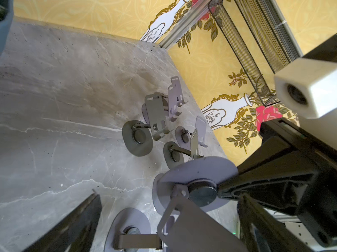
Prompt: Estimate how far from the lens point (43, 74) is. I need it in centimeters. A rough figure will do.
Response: 23cm.

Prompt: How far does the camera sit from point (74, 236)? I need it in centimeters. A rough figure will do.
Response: 8cm.

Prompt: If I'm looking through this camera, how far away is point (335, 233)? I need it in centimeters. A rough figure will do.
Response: 11cm.

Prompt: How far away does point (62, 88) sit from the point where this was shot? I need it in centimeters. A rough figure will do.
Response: 24cm.

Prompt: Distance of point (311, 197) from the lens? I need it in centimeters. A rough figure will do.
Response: 12cm.

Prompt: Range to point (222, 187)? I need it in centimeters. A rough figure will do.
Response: 14cm.

